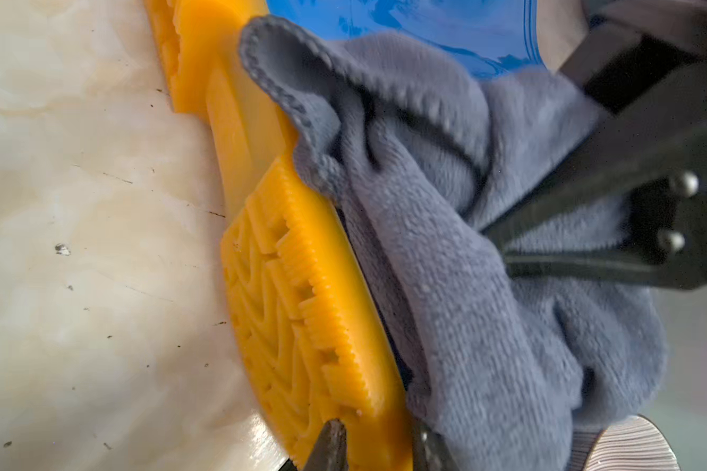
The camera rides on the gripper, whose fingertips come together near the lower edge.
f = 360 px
So if I just push forward from here, do I pass within 2 inches of the cloth at [424, 148]?
No
What forward distance along the gripper's axis separates the fingertips from the cloth at [424, 148]?
Roughly 1.3 inches
